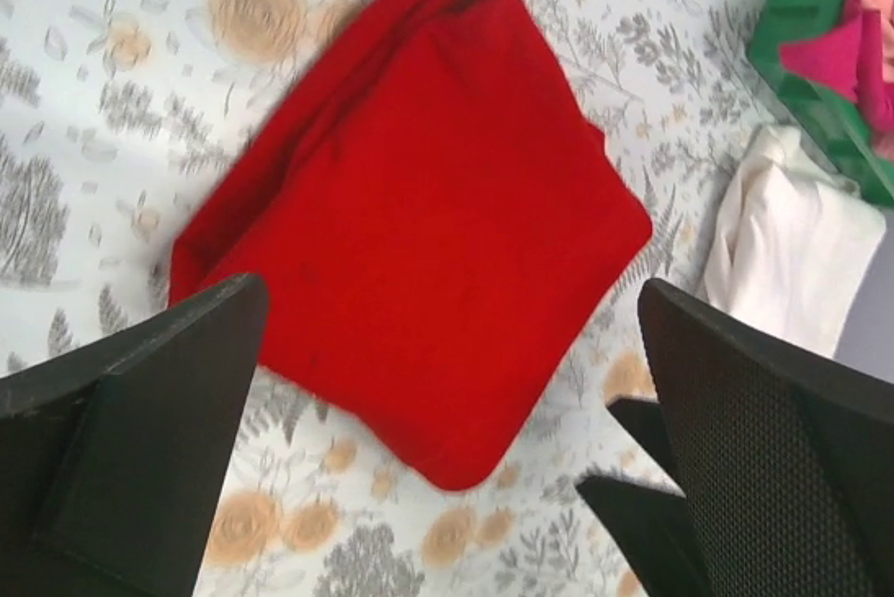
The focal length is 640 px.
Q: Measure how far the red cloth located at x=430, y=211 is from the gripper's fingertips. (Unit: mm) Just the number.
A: 138
